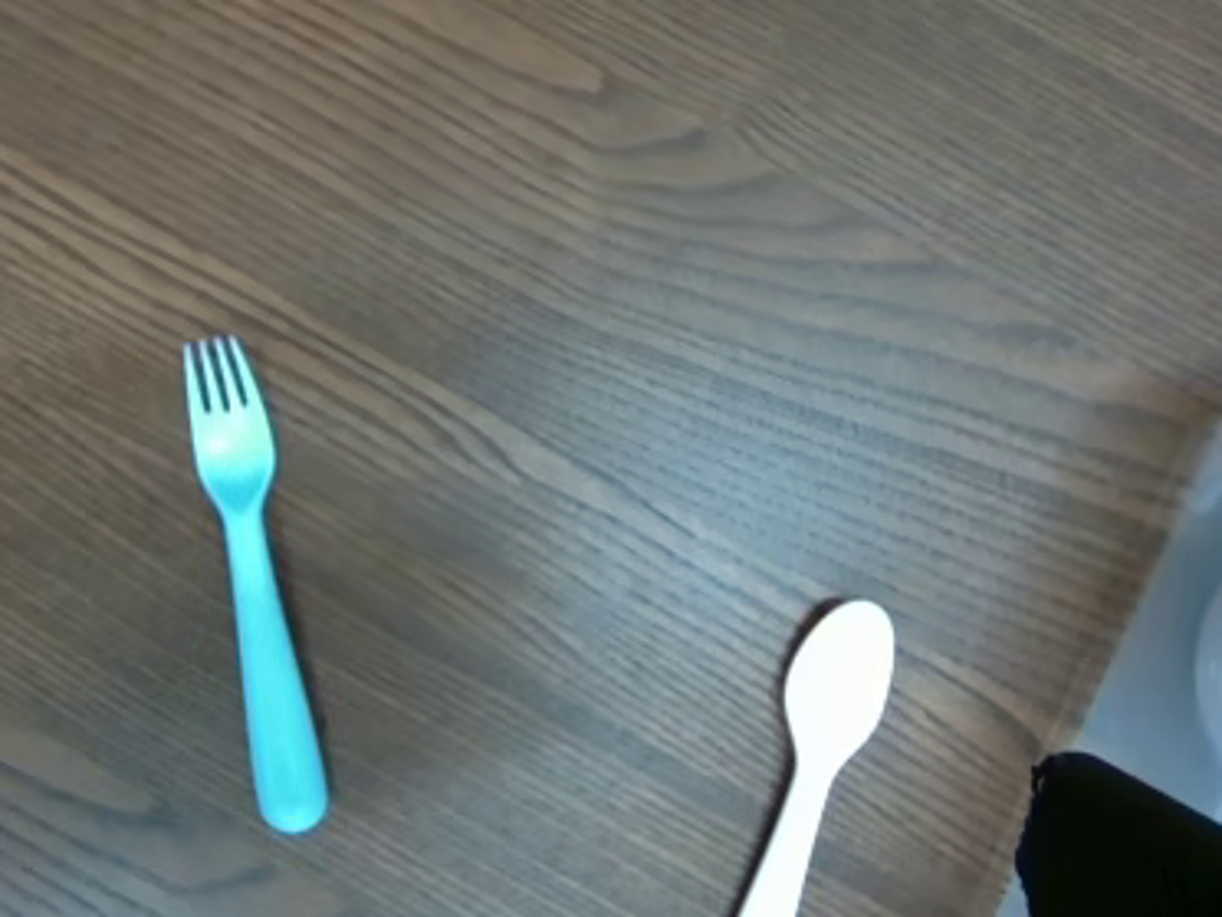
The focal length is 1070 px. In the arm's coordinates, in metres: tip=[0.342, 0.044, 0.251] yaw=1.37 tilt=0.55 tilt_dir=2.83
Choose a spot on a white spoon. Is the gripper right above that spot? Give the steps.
White spoon: pixel (839, 681)
Going straight down, the gripper lands at: (454, 584)
Offset right in the image ~ 0.126 m
Offset up in the image ~ -0.031 m
Image right, in the arm's axes = (cos(yaw), sin(yaw)) = (cos(1.37), sin(1.37)) = (0.199, 0.980)
Image up, in the arm's axes = (-sin(yaw), cos(yaw)) = (-0.980, 0.199)
Move = offset right * image right + offset up * image up = 0.126 * (0.199, 0.980) + (-0.031) * (-0.980, 0.199) = (0.055, 0.117) m
Goal = tip + move = (0.342, 0.044) + (0.055, 0.117) = (0.397, 0.161) m
Distance to move = sqrt(0.055**2 + 0.117**2) = 0.129 m
Lined up (within 0.02 m)? 0.129 >= 0.02, so no
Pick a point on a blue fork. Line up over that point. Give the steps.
Blue fork: pixel (231, 425)
Going straight down, the gripper lands at: (454, 584)
Offset right in the image ~ -0.073 m
Offset up in the image ~ 0.051 m
Image right, in the arm's axes = (cos(yaw), sin(yaw)) = (cos(1.37), sin(1.37)) = (0.199, 0.980)
Image up, in the arm's axes = (-sin(yaw), cos(yaw)) = (-0.980, 0.199)
Move = offset right * image right + offset up * image up = -0.073 * (0.199, 0.980) + 0.051 * (-0.980, 0.199) = (-0.065, -0.061) m
Goal = tip + move = (0.342, 0.044) + (-0.065, -0.061) = (0.277, -0.017) m
Distance to move = sqrt((-0.065)**2 + (-0.061)**2) = 0.089 m
Lined up to begin with (within 0.02 m)? 0.089 >= 0.02, so no
